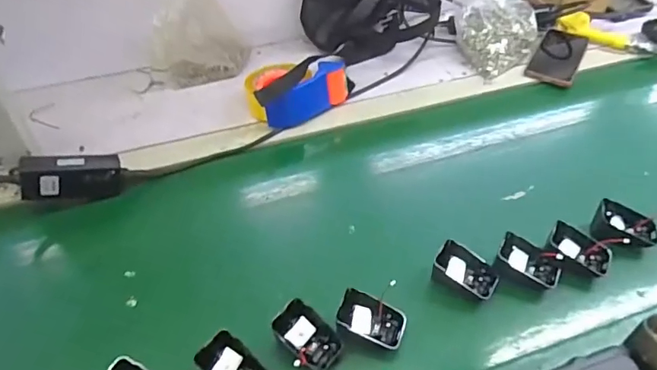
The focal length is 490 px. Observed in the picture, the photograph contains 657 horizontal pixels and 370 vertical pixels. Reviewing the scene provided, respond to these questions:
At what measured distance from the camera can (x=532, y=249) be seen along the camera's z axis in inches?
22.26

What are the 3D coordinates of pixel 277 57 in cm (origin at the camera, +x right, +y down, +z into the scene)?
(-9.5, -24.0, 90.8)

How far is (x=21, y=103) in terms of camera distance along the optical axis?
25.18 inches

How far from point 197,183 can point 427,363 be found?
0.417 metres

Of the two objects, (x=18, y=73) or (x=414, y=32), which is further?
(x=414, y=32)

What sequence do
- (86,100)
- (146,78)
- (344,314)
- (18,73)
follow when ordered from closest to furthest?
(344,314) < (18,73) < (86,100) < (146,78)

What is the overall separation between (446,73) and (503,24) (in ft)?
0.426

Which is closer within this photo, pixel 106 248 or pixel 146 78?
pixel 106 248

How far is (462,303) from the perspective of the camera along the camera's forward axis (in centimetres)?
55.8

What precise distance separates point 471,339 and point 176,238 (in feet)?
1.489

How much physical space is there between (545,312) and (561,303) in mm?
23

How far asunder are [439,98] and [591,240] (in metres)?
0.332

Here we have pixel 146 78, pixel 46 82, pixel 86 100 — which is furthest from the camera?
pixel 146 78

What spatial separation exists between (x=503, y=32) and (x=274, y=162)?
455mm

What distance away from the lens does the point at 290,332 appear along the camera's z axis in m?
0.504

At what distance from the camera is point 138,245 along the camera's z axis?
73.1cm

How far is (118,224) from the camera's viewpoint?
693 millimetres

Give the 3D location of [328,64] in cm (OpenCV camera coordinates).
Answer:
(0.0, -19.5, 77.9)

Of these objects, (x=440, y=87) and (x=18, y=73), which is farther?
(x=440, y=87)

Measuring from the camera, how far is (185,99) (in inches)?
32.27

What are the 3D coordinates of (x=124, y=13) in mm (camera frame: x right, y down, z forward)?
(-349, -294, 821)

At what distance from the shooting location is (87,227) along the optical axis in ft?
2.183

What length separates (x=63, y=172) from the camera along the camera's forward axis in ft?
2.051
